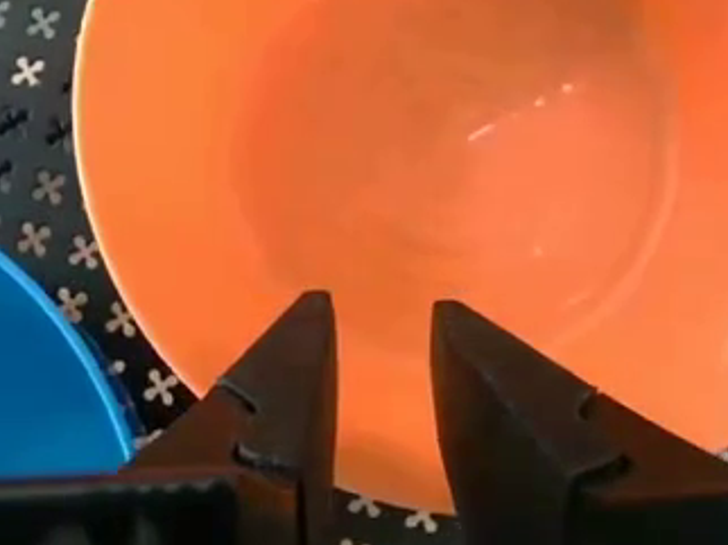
Prompt: Does dragging the orange mini bowl at (500, 127) leftward take it away from the middle of the image?
Response: No.

Prompt: Suppose the orange mini bowl at (500, 127) and a cup placed at the exact middle of the image trade positions. Which way does the cup travel, left or right?
Response: Right.

